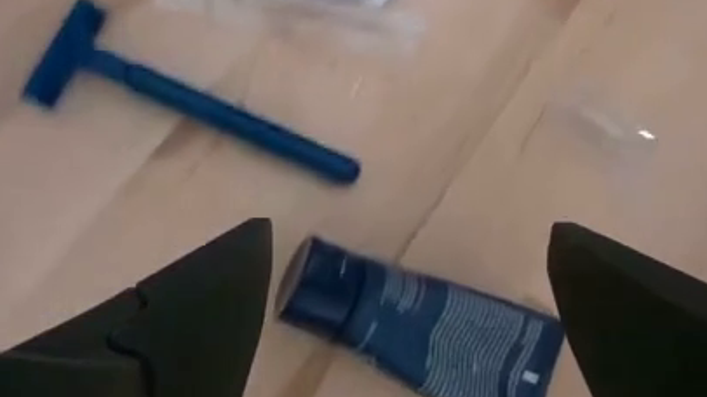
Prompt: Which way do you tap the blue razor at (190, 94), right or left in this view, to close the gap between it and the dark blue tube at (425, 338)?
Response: right

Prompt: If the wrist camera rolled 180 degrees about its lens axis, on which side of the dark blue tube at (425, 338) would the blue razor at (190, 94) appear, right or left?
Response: right

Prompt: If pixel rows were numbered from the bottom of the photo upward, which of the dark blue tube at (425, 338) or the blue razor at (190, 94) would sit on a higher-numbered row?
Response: the blue razor

